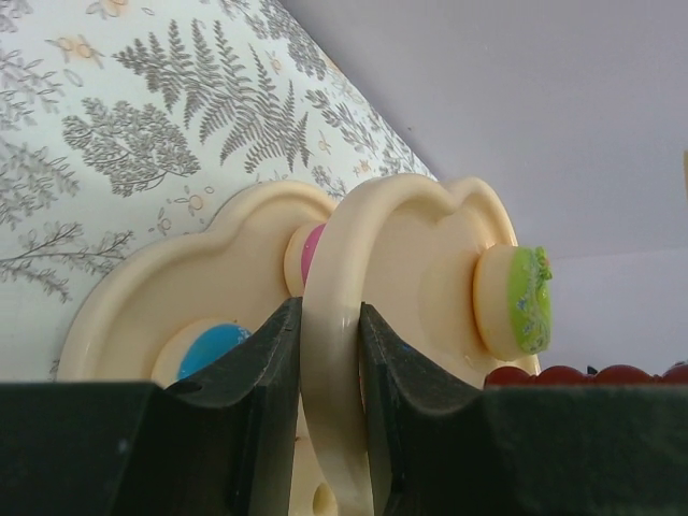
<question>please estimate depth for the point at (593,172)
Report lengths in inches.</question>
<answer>About 19.8 in.</answer>
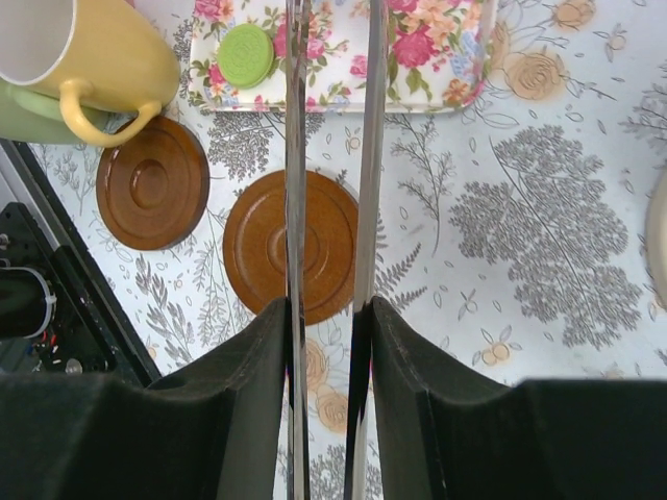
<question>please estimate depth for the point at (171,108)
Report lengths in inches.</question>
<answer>About 13.1 in.</answer>
